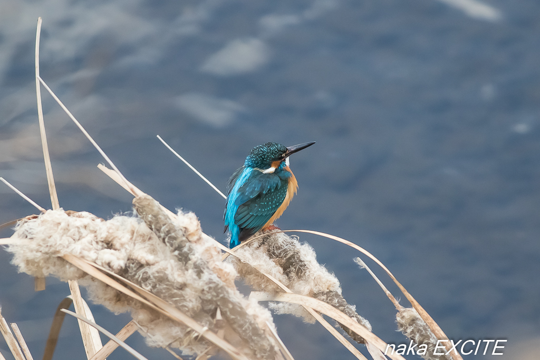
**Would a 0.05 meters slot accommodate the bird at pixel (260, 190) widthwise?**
nope

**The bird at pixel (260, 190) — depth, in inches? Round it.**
21 inches

